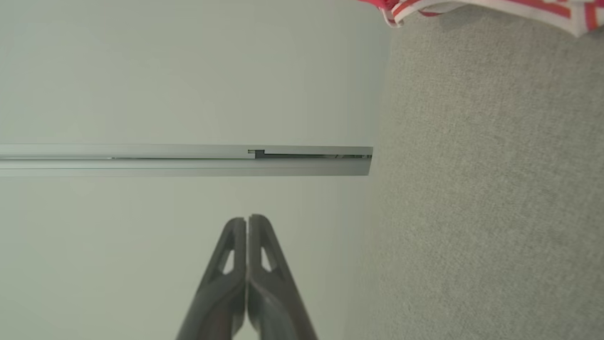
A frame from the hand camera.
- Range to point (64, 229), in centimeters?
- Close to 73.1 centimeters.
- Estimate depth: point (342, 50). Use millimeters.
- Somewhere near 699 millimeters.
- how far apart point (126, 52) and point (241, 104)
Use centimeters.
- Straight line: 24.0 centimeters.
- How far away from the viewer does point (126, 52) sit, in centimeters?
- Looks like 63.6 centimeters.
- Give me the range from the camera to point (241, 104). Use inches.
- Point (241, 104) sits about 27.8 inches away.
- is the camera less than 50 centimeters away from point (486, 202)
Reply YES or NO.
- YES
